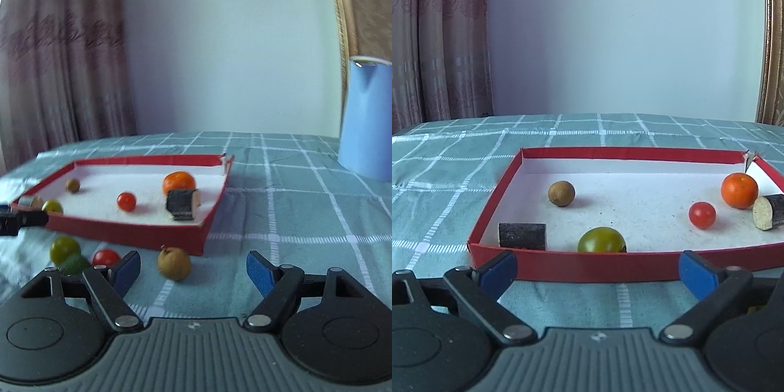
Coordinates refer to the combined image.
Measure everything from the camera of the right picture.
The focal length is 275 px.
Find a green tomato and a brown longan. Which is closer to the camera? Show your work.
Green tomato: pixel (601, 240), depth ~ 18.8 cm
Brown longan: pixel (561, 193), depth ~ 26.5 cm
Comparison: 18.8 < 26.5
Answer: green tomato
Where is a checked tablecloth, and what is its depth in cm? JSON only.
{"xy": [403, 182], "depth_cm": 31.4}
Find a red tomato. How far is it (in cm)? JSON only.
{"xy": [702, 215], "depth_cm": 24.1}
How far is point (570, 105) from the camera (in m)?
1.191
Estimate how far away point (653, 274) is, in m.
0.186
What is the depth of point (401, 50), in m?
0.621
